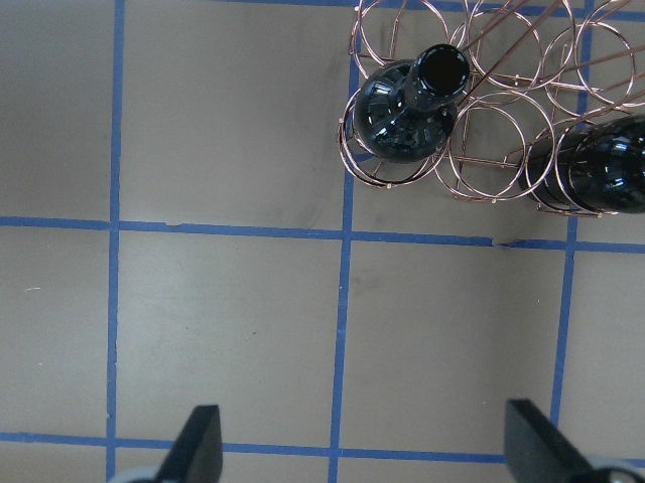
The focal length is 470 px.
Operator: Tell me how far into the scene the point at (15, 228) sits, measured from the camera. Tell me briefly.
Robot: The camera is 489mm from the point at (15, 228).
Operator: Compute the depth of the point at (40, 78) in camera coordinates. Tell me briefly.
Robot: Estimated at 476mm.
Operator: How far is the point at (15, 228) from the point at (30, 391)? Tell me briefly.
Robot: Best guess: 178mm.
Operator: Quick sanity check: the point at (220, 307) more than 890mm out from the camera? Answer yes or no.
Robot: No.
Operator: What's the camera's distance to the point at (537, 154)? Tell me briefly.
Robot: It's roughly 431mm from the lens.
Operator: How far is the point at (66, 347) located from the point at (40, 78)? Tell me briefly.
Robot: Roughly 283mm.
Operator: How far is the point at (220, 307) to the point at (537, 154)? Tell me briefly.
Robot: ~350mm
Operator: quick q: the point at (30, 391) under 200mm from the cam? Answer yes or no.
Robot: No.
